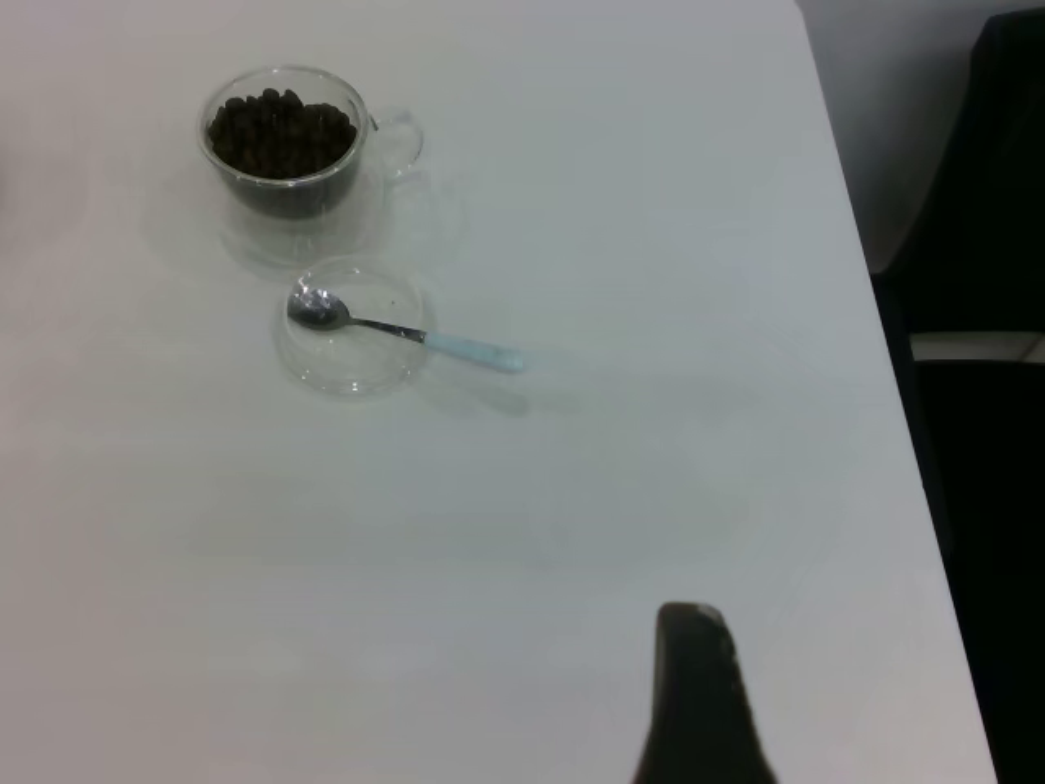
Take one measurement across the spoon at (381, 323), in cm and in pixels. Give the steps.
True size ≈ 13.3 cm
Edge pixels: (287, 303), (522, 354)
Apparent size = √((522 - 287)² + (354 - 303)²) = 240 px
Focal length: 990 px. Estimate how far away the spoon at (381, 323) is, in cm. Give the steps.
Distance from the camera = focal length · true size / apparent size = 990 · 13.3 / 240 = 54.9 cm
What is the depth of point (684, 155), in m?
0.63
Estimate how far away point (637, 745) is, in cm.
44.9
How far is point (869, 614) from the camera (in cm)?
48.6
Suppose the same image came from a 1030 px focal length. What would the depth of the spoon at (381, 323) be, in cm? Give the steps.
Distance from the camera = focal length · true size / apparent size = 1030 · 13.3 / 240 = 57.1 cm
